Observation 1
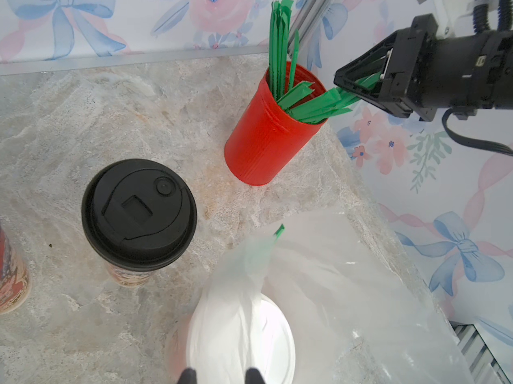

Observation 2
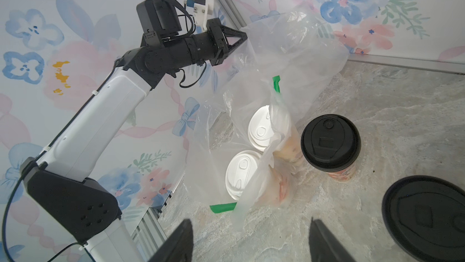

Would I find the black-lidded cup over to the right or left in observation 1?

left

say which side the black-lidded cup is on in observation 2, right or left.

right

